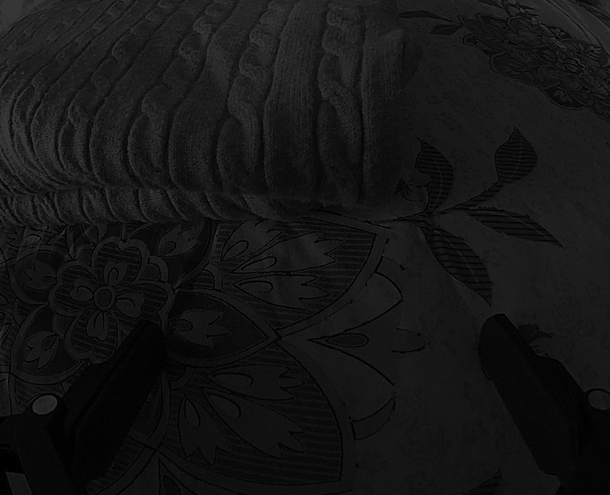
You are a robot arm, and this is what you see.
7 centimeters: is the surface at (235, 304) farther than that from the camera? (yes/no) Yes.
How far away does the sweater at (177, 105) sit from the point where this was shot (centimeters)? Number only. 9.4
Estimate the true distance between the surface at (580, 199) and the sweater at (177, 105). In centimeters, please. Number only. 15.4
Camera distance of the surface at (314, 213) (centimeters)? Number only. 13.0
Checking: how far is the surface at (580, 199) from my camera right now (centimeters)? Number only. 12.6
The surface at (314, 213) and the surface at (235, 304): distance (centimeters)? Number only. 4.1
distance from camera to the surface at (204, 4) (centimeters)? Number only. 13.3
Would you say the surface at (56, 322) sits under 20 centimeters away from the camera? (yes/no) Yes.
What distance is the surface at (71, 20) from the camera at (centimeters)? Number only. 12.9
